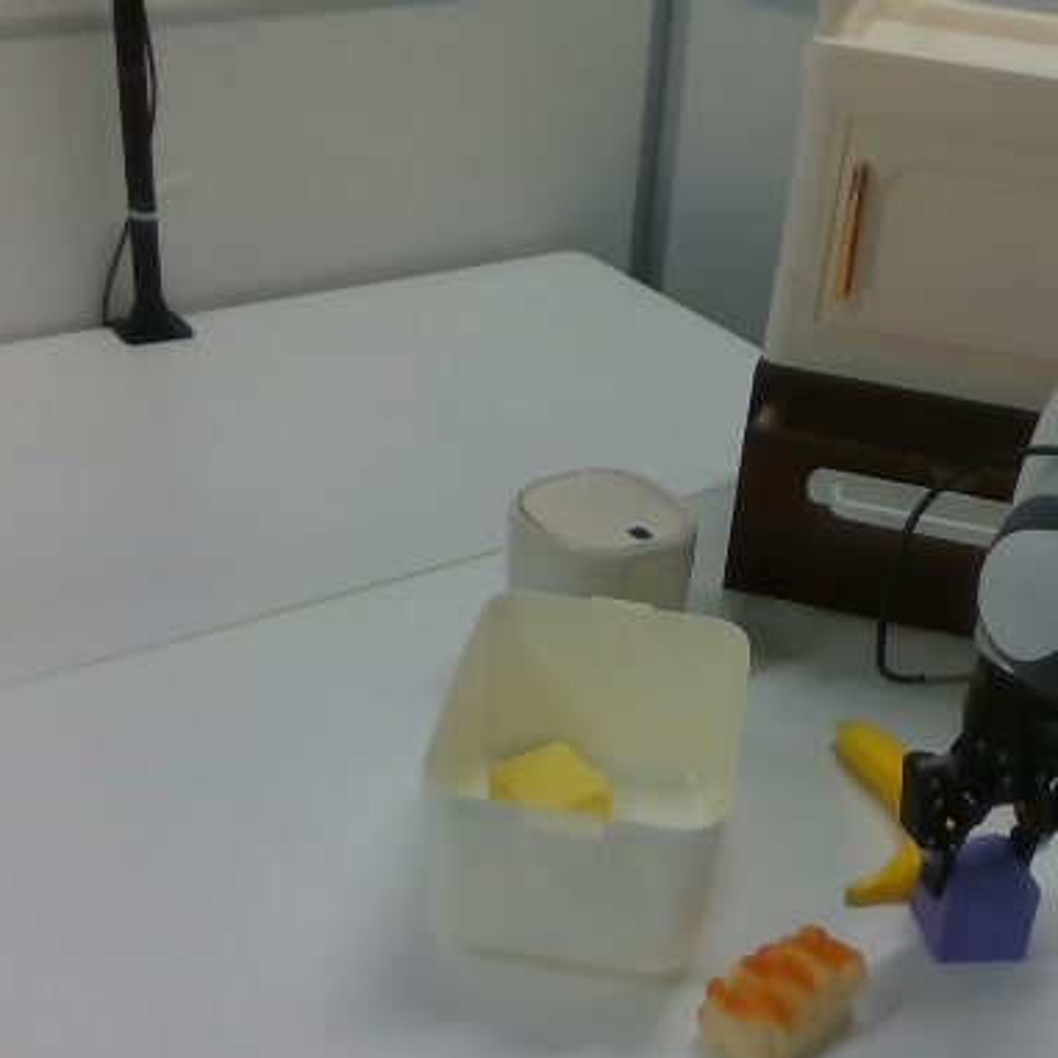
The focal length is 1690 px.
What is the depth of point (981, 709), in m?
1.02
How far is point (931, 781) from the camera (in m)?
1.02
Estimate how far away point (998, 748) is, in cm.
101.6
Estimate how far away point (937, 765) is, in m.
1.03
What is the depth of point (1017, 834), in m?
1.10
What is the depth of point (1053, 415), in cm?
92.8
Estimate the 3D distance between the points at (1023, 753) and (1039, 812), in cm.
7.3
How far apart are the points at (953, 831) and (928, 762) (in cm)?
5.3
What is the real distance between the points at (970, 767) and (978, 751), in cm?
1.2
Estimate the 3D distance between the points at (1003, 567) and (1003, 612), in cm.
2.2
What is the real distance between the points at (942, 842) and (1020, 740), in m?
0.09
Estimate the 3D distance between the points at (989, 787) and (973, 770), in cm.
1.7
